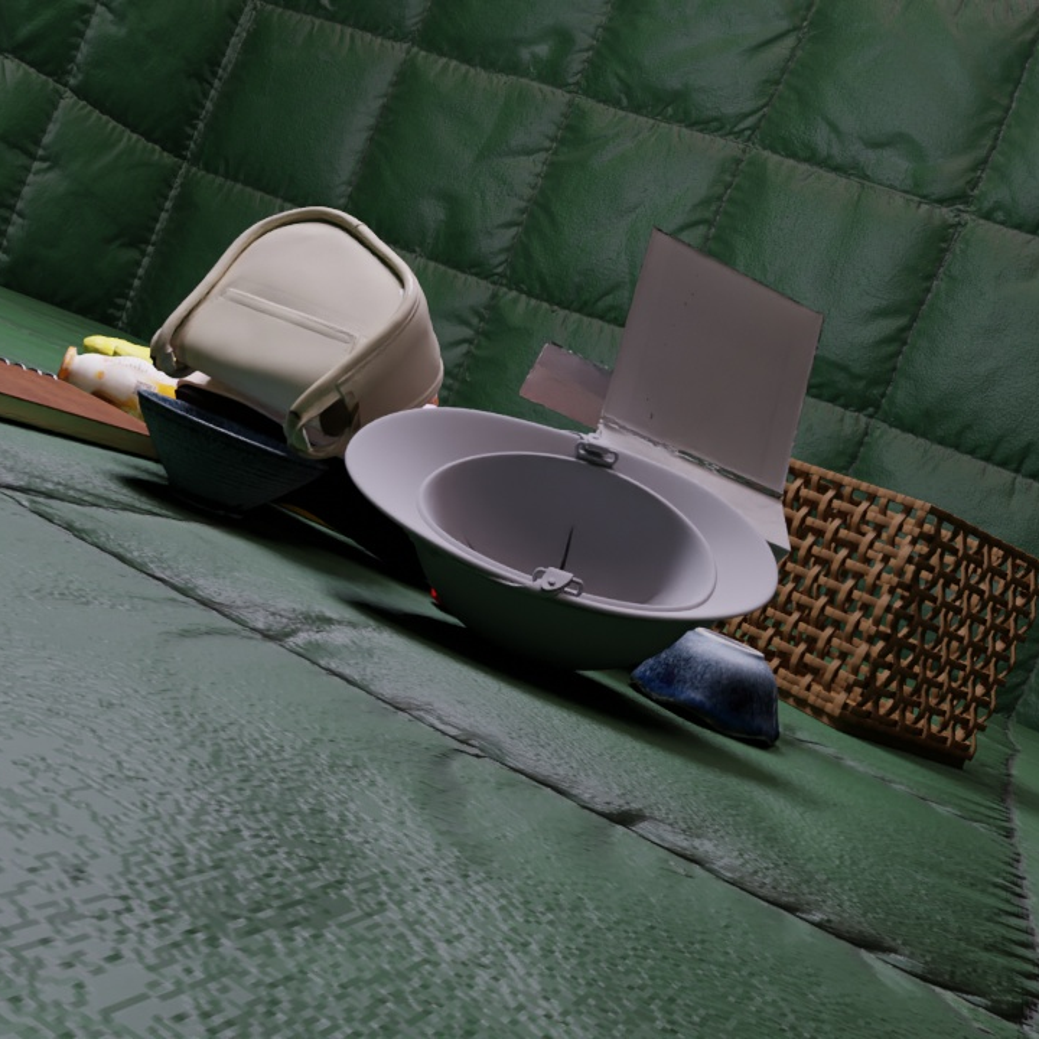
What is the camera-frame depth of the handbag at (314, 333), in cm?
96.6
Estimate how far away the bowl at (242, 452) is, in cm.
90.1
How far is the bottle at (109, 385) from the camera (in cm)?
116.1
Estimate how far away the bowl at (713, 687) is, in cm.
90.2
